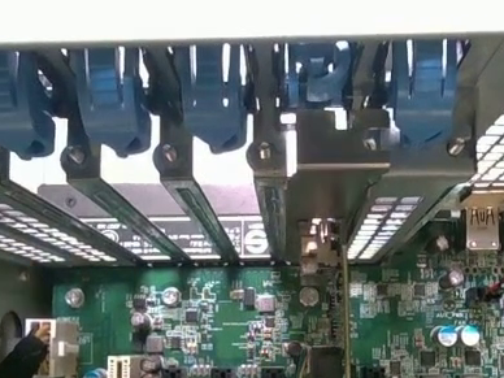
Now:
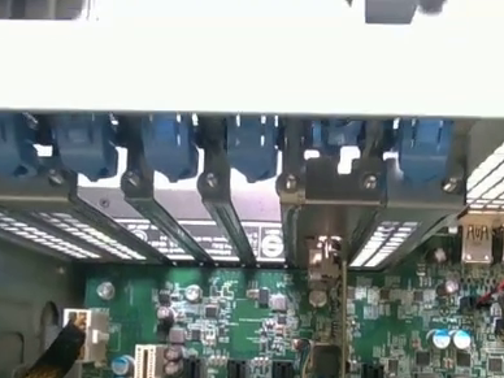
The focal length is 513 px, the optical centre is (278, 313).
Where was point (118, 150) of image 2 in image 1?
[56, 121]
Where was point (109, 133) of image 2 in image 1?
[42, 100]
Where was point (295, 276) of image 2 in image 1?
[283, 273]
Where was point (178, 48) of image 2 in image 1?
out of view
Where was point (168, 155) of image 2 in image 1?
[112, 121]
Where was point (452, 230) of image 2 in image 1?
[455, 214]
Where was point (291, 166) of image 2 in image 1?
[264, 133]
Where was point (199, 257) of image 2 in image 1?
[176, 257]
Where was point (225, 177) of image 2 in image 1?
[187, 150]
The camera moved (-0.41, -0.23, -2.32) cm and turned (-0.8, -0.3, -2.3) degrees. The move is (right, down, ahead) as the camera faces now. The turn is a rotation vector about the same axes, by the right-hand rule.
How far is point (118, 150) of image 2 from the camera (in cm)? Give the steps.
In image 1: (56, 121)
Lens distortion: small
With the camera's turn undone = (56, 121) rotated by (0.8, 0.3, 2.3) degrees = (66, 104)
Parallax in x = 66 - 118 = -52 px
Pixels from centre = 66 - 278 = -212 px
Depth = (focal length × move right - pixels from centre × move ahead) / parallax = (513 × (-0.41) - (-212) × (-2.32)) / (-52) = (-210.33 - 491.84) / (-52) = -702.17 / (-52) = 13.5 cm
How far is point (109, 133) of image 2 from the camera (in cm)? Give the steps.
In image 1: (42, 100)
Lens distortion: small
With the camera's turn undone = (42, 100) rotated by (0.8, 0.3, 2.3) degrees = (53, 83)
Parallax in x = 53 - 109 = -56 px
Pixels from centre = 53 - 278 = -225 px
Depth = (focal length × move right - pixels from centre × move ahead) / parallax = (513 × (-0.41) - (-225) × (-2.32)) / (-56) = (-210.33 - 522) / (-56) = -732.33 / (-56) = 13.1 cm
